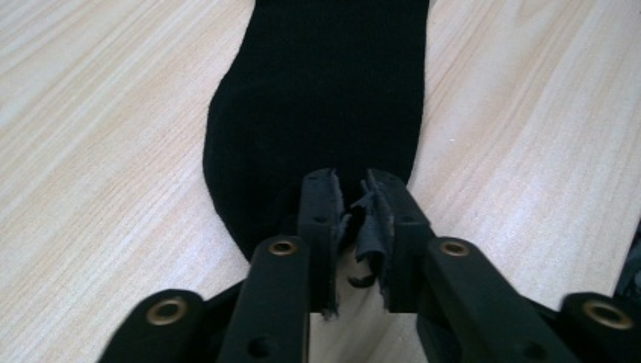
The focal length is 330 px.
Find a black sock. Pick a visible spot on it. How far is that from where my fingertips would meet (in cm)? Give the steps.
Where the fingertips would meet: at (348, 203), depth ≈ 11.4 cm
Black sock: at (316, 109), depth ≈ 12.2 cm
Ahead = object depth − fingertip depth = 12.2 − 11.4 = 0.8 cm
Right of the fingertips ≈ -1.1 cm
Down from the fingertips ≈ -3.4 cm
Total distance = √(ahead² + right² + down²) = √(0.8² + (-1.1)² + (-3.4)²) = 3.7 cm
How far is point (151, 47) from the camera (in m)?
0.155
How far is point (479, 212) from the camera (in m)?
0.113
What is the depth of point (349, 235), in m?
0.096
